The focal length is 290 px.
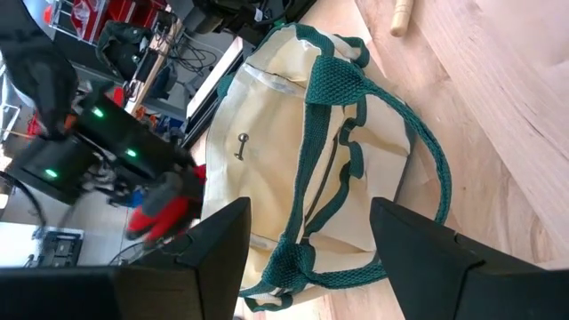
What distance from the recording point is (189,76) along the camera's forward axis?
3.518 metres

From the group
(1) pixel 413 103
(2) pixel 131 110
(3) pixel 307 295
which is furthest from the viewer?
(2) pixel 131 110

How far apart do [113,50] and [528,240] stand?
377.7 cm

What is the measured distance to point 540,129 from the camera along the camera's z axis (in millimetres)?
195

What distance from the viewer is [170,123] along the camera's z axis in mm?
3275

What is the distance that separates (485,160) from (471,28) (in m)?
0.124

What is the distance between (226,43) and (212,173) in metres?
3.287

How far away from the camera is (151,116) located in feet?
10.382

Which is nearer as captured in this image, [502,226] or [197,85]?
[502,226]

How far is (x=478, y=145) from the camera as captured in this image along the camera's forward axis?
0.727 ft

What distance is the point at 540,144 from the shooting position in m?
0.193

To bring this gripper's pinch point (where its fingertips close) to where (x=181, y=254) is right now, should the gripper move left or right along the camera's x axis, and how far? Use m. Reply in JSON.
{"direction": "left", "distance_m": 0.034}

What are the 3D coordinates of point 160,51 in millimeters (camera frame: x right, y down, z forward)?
(-840, -741, 1901)

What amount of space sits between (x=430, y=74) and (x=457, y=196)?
0.119 metres

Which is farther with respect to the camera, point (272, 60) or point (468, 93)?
point (468, 93)

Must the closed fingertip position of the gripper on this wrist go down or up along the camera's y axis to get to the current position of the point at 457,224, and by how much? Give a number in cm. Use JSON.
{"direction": "down", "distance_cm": 2.8}

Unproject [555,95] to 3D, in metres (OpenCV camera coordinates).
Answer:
(0.183, -0.046, 0.194)

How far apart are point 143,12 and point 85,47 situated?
3.887 ft

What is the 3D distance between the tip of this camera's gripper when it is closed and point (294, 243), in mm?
47

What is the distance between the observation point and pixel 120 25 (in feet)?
9.982

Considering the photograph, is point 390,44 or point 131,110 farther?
point 131,110

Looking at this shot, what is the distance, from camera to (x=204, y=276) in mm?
64

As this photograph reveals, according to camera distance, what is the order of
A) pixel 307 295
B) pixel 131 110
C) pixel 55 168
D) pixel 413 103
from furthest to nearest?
pixel 131 110
pixel 55 168
pixel 413 103
pixel 307 295

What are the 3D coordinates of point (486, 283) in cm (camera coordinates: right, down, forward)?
(3.7, 2.2, 5.2)

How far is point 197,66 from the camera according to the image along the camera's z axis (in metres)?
3.476

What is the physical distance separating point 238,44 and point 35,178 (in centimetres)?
50.1

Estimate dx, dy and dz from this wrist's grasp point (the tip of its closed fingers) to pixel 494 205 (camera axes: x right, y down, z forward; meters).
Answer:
(0.138, 0.012, 0.093)
